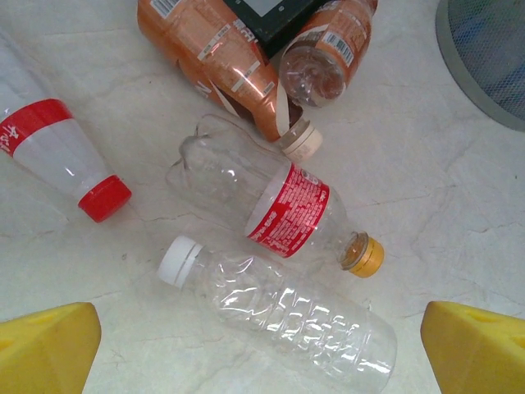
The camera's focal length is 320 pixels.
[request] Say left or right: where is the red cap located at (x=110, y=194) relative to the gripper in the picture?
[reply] left
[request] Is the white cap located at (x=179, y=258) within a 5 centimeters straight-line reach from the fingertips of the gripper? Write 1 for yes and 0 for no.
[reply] 0
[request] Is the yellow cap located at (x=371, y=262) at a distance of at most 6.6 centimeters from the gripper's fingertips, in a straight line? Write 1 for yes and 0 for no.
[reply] 0
